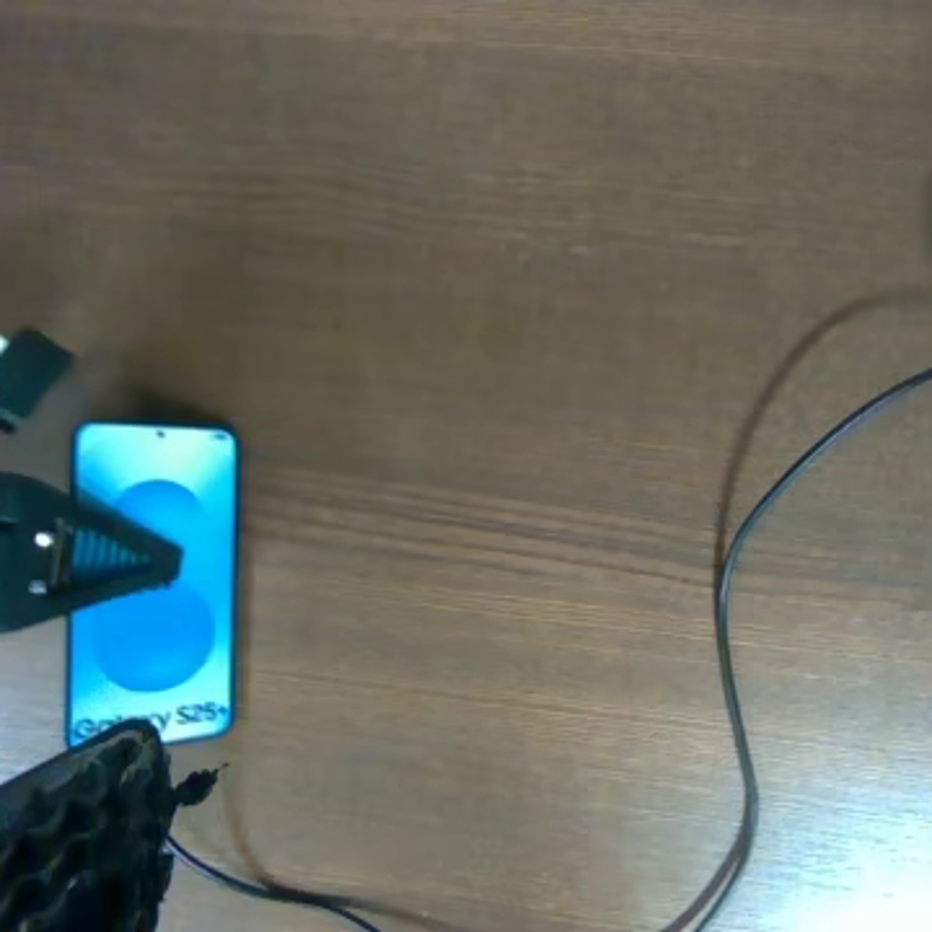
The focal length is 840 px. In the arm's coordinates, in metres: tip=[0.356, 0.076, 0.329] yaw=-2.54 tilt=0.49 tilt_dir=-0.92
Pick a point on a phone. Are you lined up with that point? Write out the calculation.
Phone: at (154, 638)
Spot straight below the gripper: (599, 575)
Offset right in the picture ≈ -0.226 m
Offset up in the picture ≈ -0.033 m
Picture right, in the arm's axes = (cos(yaw), sin(yaw)) = (cos(-2.54), sin(-2.54)) = (-0.824, -0.566)
Picture up, in the arm's axes = (-sin(yaw), cos(yaw)) = (0.566, -0.824)
Move = offset right × picture right + offset up × picture up = -0.226 × (-0.824, -0.566) + (-0.033) × (0.566, -0.824) = (0.168, 0.155) m
Goal = tip + move = (0.356, 0.076) + (0.168, 0.155) = (0.524, 0.231) m
Length of the move = √(0.168² + 0.155²) = 0.229 m
Lined up (within 0.02 m)? 0.229 ≥ 0.02, so no
